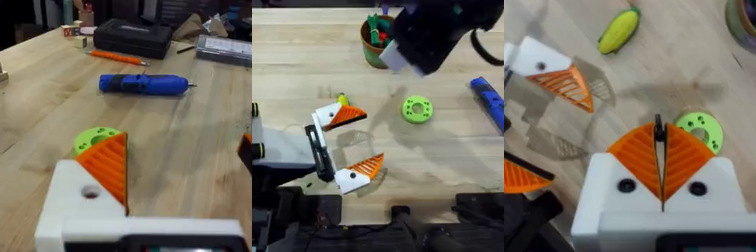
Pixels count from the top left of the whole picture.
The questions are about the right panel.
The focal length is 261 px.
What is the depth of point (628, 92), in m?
0.458
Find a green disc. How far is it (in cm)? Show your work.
Position in the image: (701, 129)
Endpoints: (684, 113), (723, 141)
Span in pixels = sqrt((723 - 684)^2 + (141 - 113)^2) = 48 px
Real span: about 8.5 cm
Distance = focal length * real span / span in pixels = 261 * 8.5 / 48 = 46.2 cm
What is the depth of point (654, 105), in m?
0.464
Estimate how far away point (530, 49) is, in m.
0.270
